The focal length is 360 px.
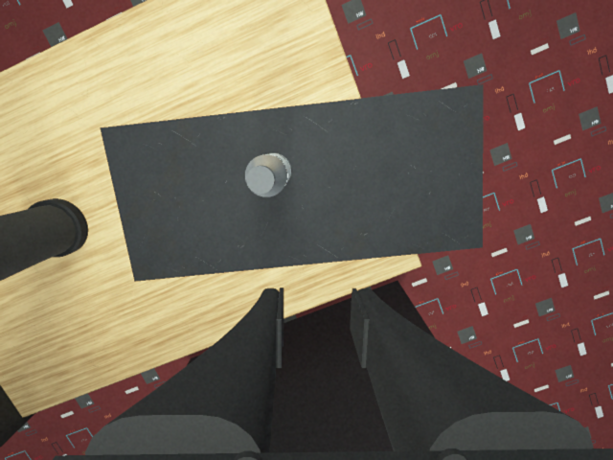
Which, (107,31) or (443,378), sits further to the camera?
(107,31)

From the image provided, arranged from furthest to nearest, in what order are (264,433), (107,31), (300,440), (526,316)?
(526,316) → (300,440) → (107,31) → (264,433)

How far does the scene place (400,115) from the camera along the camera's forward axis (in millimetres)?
529

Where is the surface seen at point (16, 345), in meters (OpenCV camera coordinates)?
(-0.498, 0.198, 0.622)

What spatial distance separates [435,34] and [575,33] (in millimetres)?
404

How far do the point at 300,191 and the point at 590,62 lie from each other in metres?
1.08

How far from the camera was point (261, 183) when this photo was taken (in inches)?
15.43

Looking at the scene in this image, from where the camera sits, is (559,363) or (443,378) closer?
(443,378)

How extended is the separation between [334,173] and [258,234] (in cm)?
15.2

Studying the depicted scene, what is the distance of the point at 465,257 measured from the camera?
1.21m

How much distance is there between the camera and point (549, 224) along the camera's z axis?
118.0 centimetres

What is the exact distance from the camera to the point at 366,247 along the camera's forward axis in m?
0.57

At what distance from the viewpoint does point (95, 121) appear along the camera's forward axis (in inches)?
21.15

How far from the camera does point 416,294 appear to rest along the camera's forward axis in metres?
1.24

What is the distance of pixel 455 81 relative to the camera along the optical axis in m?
1.08

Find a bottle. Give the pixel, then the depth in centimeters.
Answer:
[265,176], 39.0 centimeters

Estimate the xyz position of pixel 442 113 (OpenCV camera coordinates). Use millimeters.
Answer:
(197, -169, 528)

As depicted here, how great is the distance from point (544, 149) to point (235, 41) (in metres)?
1.04
